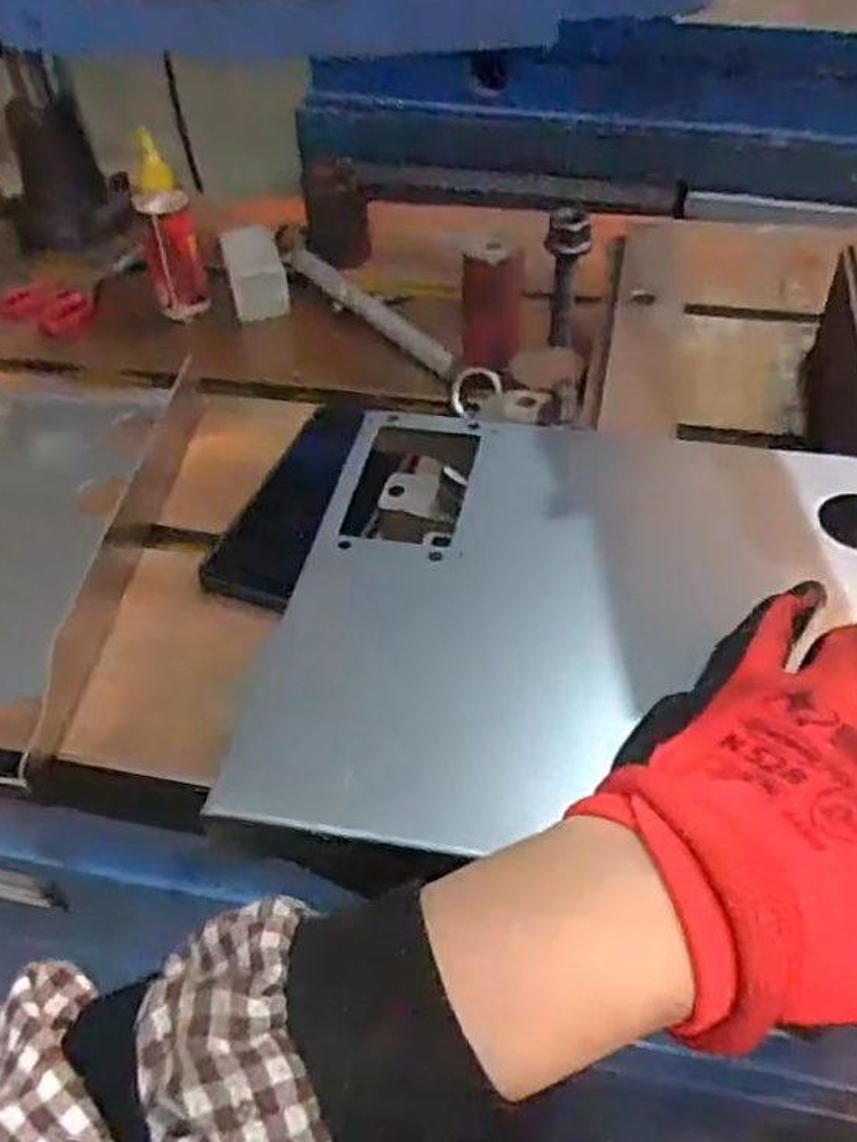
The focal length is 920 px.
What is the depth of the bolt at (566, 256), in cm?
53.0
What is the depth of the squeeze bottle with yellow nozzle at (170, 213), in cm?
68.1
